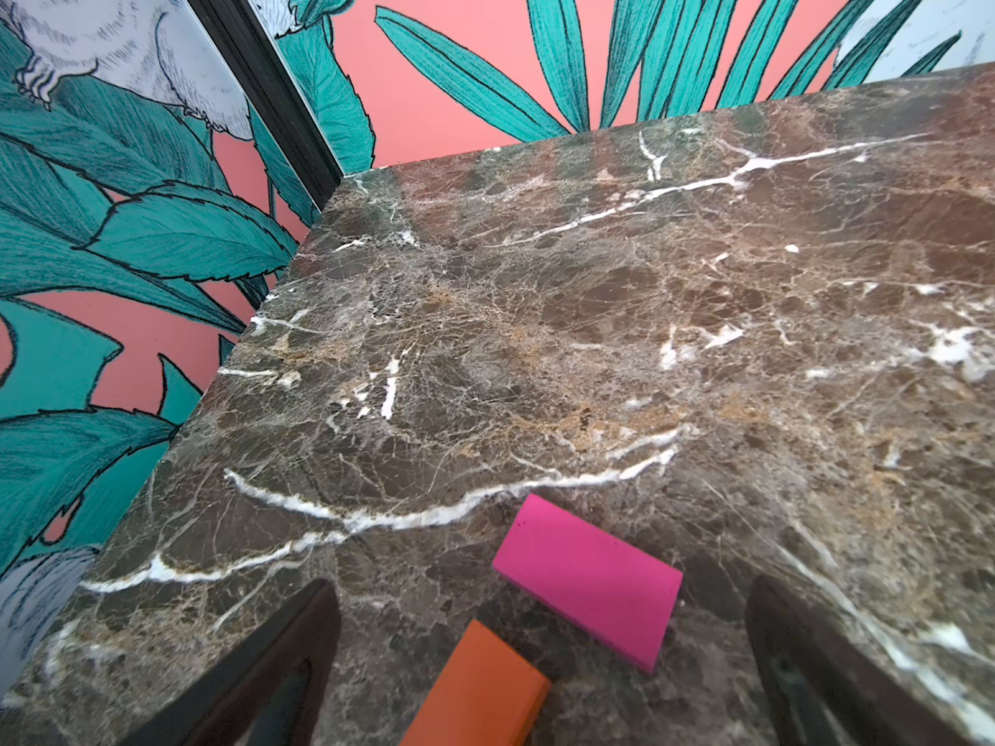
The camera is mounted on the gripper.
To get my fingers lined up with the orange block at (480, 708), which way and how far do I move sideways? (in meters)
0.017 meters to the left
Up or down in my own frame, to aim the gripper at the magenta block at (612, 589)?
Down
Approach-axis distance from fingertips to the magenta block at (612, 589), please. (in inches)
1.1 inches
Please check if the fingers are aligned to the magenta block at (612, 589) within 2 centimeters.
No
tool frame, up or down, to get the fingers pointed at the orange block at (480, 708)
Down
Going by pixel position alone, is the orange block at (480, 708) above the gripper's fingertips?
No
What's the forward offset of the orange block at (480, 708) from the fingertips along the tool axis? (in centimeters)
0.6 centimeters
